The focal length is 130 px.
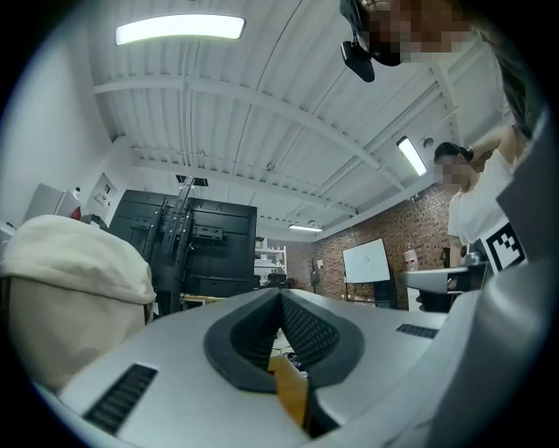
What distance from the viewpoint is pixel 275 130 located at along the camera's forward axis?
6.097 feet

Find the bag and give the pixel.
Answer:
(70, 288)

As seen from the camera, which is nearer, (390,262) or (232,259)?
(232,259)

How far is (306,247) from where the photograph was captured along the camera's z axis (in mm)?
6304

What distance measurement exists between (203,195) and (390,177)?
4.81 meters

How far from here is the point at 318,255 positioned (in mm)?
5632

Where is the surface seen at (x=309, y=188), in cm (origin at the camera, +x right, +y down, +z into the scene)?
(78.5, -86.3, 329.1)

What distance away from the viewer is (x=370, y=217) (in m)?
3.73

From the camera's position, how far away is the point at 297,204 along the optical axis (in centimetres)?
401.3

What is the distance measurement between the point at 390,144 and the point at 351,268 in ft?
10.57

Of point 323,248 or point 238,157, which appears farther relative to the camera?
point 323,248

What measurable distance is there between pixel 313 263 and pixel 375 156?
4715 millimetres

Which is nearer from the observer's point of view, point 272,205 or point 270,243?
point 272,205

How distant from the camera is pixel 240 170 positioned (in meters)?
2.63

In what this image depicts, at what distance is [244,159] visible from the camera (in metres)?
2.38

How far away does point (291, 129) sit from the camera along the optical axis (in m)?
1.85

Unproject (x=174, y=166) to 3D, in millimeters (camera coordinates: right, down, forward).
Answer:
(-2207, -1163, 2217)

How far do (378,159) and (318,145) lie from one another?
57.25 inches
